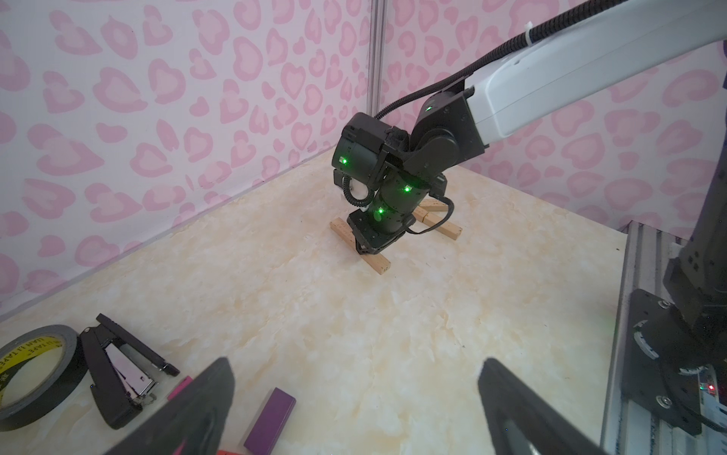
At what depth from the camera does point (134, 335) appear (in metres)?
0.373

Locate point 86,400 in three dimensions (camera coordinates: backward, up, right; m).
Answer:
(-0.316, -0.204, -0.336)

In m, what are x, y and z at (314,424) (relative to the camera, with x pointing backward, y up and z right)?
(-0.305, -0.223, -0.049)

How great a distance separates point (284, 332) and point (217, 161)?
0.397m

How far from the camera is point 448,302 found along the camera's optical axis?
42.1cm

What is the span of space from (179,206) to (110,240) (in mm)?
126

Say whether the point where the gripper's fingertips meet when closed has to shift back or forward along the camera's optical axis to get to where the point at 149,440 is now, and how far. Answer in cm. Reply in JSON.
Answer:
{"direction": "back", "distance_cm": 3.5}

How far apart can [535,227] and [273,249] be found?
0.550 meters

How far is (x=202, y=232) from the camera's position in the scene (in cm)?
51.9

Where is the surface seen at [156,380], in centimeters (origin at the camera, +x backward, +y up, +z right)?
(-31.5, -18.0, -24.7)

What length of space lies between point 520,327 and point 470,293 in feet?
0.266

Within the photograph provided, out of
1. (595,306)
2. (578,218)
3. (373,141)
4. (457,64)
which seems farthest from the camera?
(457,64)

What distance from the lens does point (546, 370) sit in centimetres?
35.1

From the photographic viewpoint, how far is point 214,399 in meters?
0.083

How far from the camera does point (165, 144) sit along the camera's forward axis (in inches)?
18.99

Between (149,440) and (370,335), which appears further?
(370,335)

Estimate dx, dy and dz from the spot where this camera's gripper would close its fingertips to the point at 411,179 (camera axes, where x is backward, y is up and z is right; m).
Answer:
(-0.198, 0.101, 0.065)

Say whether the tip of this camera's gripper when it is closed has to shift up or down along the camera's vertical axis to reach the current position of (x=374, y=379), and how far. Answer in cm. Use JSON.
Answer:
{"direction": "down", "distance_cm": 14.2}

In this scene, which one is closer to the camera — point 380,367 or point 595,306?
point 380,367

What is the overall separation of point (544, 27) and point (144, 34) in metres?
0.544

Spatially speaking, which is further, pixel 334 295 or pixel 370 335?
pixel 334 295

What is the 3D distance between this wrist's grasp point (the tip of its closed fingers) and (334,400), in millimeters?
277

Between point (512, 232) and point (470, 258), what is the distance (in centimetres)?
13.0

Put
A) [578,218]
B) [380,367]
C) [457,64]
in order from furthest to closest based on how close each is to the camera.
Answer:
[457,64], [578,218], [380,367]

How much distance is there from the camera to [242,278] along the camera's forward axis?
446 mm

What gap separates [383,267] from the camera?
45.0 centimetres

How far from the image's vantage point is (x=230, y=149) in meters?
0.578
